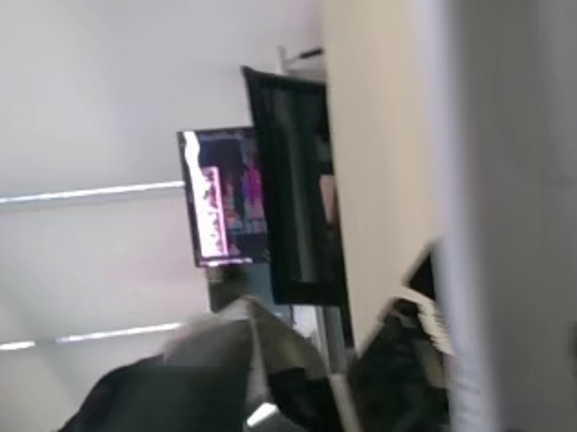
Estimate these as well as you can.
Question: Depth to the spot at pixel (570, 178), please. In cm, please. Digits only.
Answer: 10.8

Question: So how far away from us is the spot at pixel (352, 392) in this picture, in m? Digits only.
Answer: 0.211

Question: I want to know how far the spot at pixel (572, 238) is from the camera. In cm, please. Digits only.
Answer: 10.5

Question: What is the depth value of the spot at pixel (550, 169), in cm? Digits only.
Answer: 10.7

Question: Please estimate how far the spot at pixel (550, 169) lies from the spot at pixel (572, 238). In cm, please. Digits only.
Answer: 1.1

